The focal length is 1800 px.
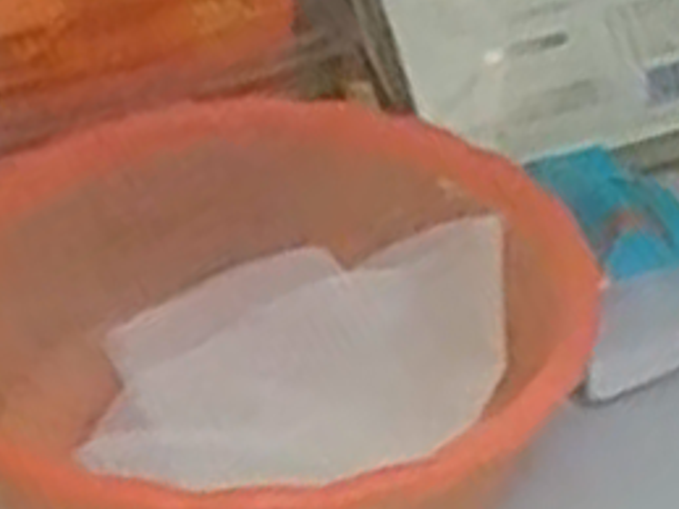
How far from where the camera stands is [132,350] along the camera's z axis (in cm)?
75.8

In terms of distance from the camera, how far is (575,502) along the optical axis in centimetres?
76.0

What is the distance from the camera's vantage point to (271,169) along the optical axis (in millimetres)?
772

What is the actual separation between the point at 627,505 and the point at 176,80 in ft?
0.88

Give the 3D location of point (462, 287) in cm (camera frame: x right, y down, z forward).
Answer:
(5.1, 1.4, 75.5)

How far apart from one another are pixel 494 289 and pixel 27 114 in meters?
0.21

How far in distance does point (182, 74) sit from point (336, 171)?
0.08 meters

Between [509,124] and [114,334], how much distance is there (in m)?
0.20

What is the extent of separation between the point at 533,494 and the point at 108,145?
22.5 cm

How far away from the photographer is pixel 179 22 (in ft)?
2.58

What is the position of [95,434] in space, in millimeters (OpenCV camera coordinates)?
(-90, 67, 701)

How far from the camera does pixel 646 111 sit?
0.85 metres

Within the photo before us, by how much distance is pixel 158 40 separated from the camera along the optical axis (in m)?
0.78

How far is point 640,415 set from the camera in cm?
75.2

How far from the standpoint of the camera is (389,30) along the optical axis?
0.84 m

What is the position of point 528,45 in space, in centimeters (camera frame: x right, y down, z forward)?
(8.8, -9.8, 83.9)

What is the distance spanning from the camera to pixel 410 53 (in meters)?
0.82

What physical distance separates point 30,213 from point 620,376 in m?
0.25
